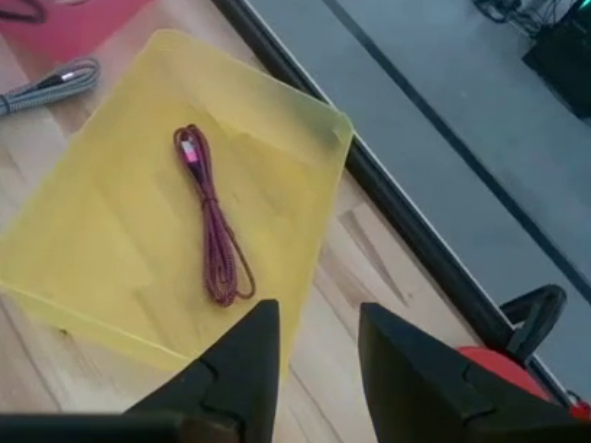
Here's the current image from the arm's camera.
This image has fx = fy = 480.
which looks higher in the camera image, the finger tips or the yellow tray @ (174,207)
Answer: the yellow tray @ (174,207)
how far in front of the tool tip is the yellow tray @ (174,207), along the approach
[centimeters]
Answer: 28.0
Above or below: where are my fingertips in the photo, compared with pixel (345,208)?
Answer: below
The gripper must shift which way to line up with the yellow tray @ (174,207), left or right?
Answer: left
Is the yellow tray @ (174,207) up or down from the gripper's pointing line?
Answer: down
